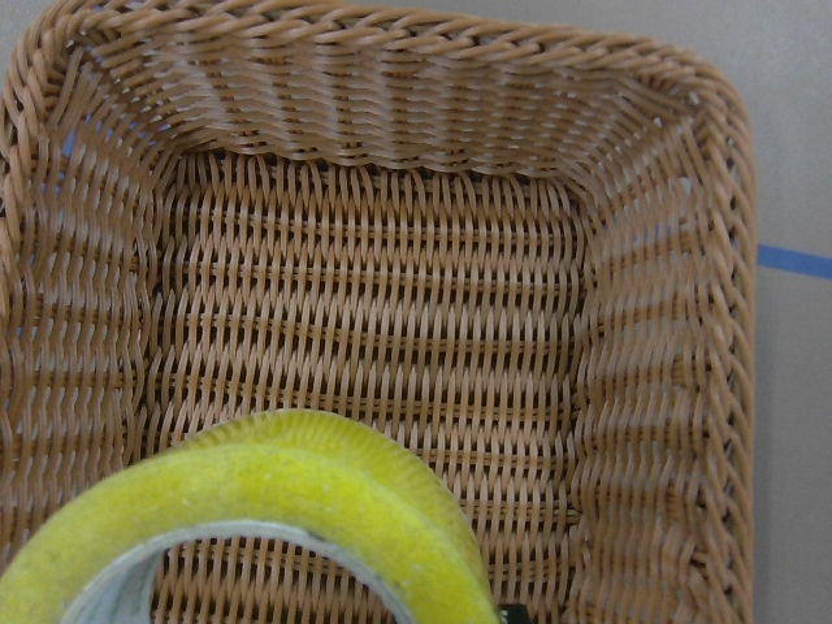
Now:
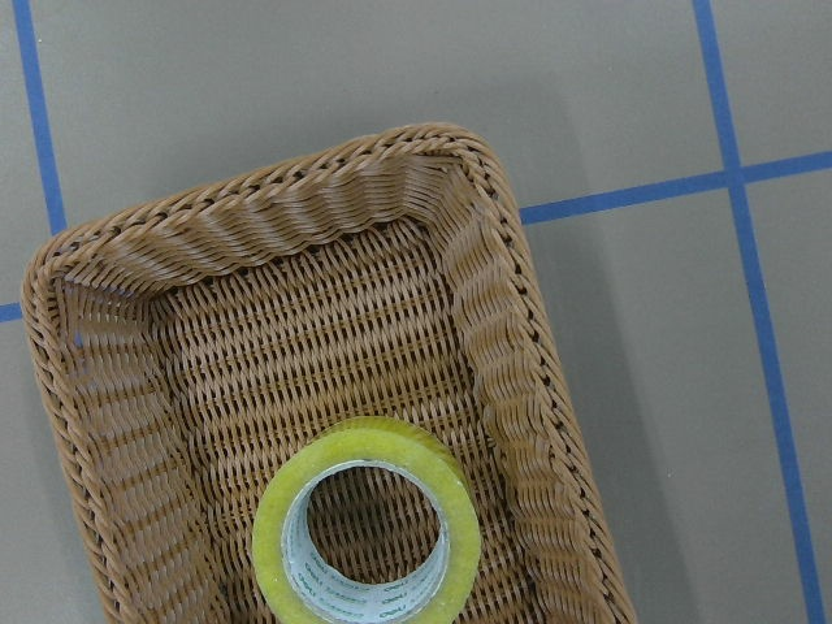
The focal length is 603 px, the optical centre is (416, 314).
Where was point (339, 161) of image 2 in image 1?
[538, 45]
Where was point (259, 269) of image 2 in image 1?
[344, 171]
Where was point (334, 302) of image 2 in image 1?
[429, 250]
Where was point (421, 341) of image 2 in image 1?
[525, 344]
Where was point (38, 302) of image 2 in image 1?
[39, 60]
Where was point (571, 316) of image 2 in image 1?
hidden
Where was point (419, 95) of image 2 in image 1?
hidden
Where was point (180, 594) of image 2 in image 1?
hidden
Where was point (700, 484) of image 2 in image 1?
out of view
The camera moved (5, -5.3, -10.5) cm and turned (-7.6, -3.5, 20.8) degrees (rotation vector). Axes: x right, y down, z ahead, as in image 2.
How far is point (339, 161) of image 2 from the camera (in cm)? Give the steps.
Same point in image 1: (538, 45)
Lens distortion: small
With the camera's turn undone = (538, 45) rotated by (7.6, 3.5, -20.8) degrees = (459, -95)
Shift in y = -95 - 161 = -256 px
Pixels from centre = -95 - 314 = -409 px
Depth = (focal length * move down - pixels from centre * move ahead) / shift = (603 * (-5.3) - (-409) * (-10.5)) / (-256) = (-3195.9 - 4294.5) / (-256) = -7490.4 / (-256) = 29.3 cm
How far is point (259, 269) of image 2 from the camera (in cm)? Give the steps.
Same point in image 1: (344, 171)
Lens distortion: small
With the camera's turn undone = (344, 171) rotated by (7.6, 3.5, -20.8) degrees = (316, 117)
Shift in y = 117 - 269 = -152 px
Pixels from centre = 117 - 314 = -197 px
Depth = (focal length * move down - pixels from centre * move ahead) / shift = (603 * (-5.3) - (-197) * (-10.5)) / (-152) = (-3195.9 - 2068.5) / (-152) = -5264.4 / (-152) = 34.6 cm
